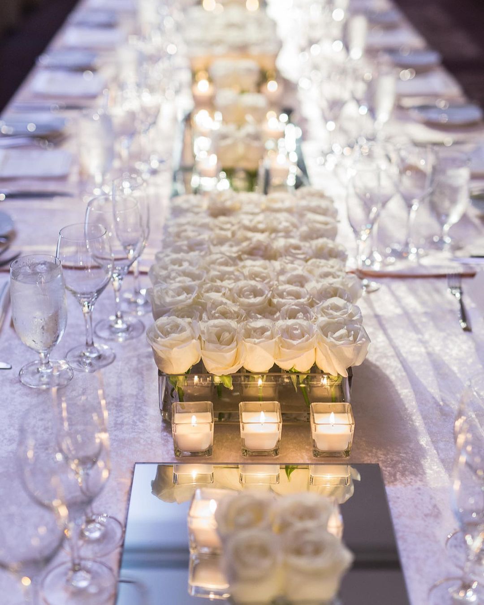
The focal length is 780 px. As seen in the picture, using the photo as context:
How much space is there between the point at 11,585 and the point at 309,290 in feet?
2.32

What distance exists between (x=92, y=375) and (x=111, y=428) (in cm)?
31

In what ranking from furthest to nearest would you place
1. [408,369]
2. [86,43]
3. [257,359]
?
[86,43] > [408,369] > [257,359]

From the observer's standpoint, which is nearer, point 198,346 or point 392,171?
point 198,346

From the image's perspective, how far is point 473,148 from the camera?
8.34 feet

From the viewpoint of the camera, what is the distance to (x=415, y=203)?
1.97 metres

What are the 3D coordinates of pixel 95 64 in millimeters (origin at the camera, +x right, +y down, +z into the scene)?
(-626, -1018, 3338)

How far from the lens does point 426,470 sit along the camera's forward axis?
4.08 feet

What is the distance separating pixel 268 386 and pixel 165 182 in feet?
4.12

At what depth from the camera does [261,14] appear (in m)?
3.64

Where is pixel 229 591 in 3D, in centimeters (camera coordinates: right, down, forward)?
(-2, 36, 97)

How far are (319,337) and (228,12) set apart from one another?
2.80 metres

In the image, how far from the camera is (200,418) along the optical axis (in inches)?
49.4

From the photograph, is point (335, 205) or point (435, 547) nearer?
point (435, 547)

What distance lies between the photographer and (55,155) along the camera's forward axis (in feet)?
8.16

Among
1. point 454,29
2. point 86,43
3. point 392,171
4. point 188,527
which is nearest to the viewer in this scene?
point 188,527

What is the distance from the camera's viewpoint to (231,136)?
2.32 meters

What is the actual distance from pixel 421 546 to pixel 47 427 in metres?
0.54

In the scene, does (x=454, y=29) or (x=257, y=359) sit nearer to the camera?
(x=257, y=359)

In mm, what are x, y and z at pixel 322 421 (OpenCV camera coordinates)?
(131, 195, 1272)

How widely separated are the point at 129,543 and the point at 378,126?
2.03m

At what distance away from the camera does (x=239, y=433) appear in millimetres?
1323

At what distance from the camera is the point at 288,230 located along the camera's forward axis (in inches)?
67.5
